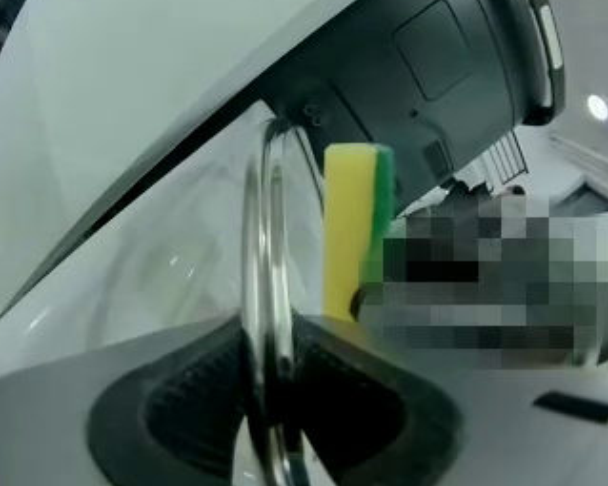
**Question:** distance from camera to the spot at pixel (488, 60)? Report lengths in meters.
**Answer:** 0.436 meters

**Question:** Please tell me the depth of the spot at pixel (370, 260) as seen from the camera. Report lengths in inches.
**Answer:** 5.6 inches

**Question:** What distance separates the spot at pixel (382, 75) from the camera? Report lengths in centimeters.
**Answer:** 44.9 centimeters

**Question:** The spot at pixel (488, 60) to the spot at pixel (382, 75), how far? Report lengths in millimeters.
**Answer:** 225 millimeters

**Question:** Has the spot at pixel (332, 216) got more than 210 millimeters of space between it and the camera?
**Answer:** no

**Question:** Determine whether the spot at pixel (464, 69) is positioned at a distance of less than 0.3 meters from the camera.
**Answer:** no

